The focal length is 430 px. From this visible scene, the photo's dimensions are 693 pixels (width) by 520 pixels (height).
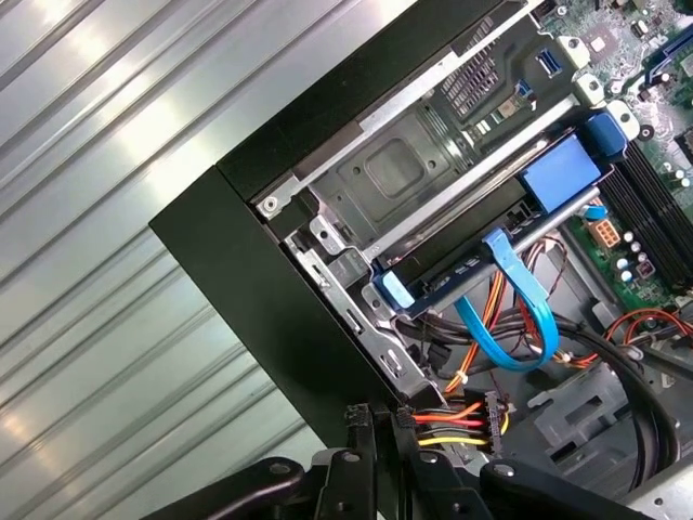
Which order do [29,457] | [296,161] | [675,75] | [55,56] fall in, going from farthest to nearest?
1. [29,457]
2. [55,56]
3. [675,75]
4. [296,161]

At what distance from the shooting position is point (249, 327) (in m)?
0.166

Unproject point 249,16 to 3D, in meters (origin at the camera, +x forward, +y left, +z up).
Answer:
(0.322, 0.073, 0.188)

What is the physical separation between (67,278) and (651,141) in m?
0.457

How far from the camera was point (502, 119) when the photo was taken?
24.6 cm

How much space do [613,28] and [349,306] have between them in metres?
0.291

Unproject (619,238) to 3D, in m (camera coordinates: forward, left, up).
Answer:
(0.311, -0.201, 0.019)

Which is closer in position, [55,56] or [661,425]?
[661,425]

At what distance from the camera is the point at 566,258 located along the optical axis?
32.5cm

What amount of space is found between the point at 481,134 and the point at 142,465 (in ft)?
1.218

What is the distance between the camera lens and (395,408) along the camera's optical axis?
0.167 meters

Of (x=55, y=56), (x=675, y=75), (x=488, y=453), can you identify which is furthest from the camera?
(x=55, y=56)

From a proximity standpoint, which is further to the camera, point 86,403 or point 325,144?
point 86,403

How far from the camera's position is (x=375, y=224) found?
0.331 metres

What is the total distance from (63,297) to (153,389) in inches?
4.07

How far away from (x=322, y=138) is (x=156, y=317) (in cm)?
25.1

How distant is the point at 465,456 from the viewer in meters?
0.185

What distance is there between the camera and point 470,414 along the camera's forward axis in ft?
0.587

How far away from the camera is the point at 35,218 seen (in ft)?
1.105

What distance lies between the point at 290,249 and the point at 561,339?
233 millimetres

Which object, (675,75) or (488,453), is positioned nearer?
(488,453)

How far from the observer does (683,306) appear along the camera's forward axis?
31.9cm

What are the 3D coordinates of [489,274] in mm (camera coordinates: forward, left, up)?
(186, -62, -4)
